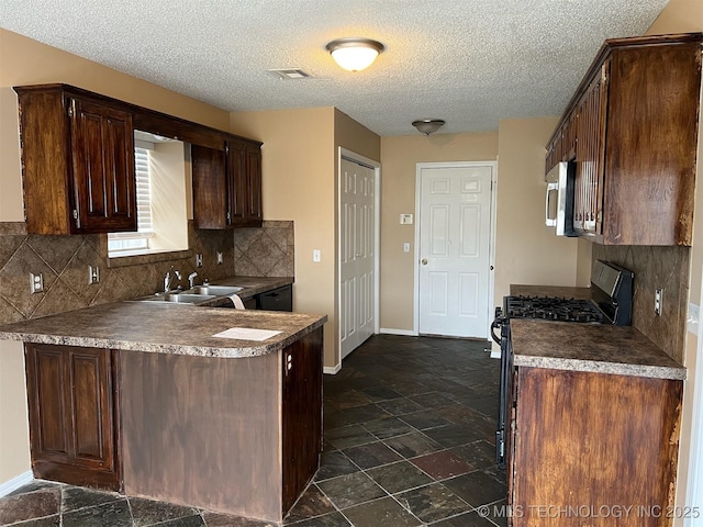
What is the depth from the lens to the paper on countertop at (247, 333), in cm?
242.0
